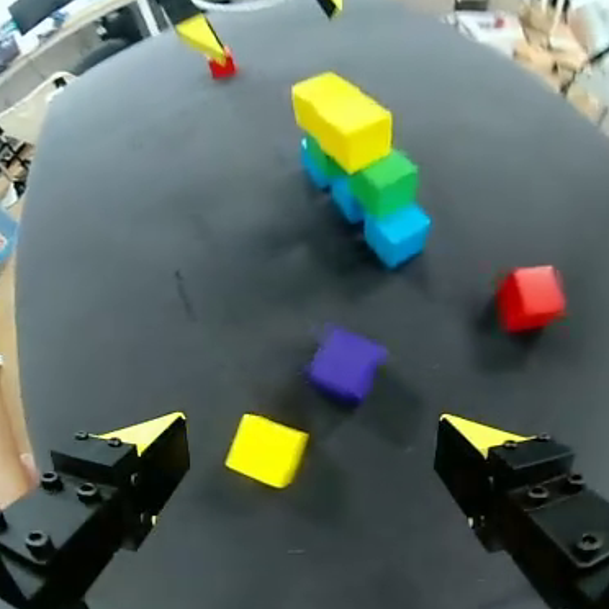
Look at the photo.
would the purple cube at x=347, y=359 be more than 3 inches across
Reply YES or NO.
NO
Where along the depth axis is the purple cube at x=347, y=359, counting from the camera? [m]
Approximately 0.176 meters.
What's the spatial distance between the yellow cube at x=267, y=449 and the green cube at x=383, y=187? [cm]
It's about 15.2 centimeters.
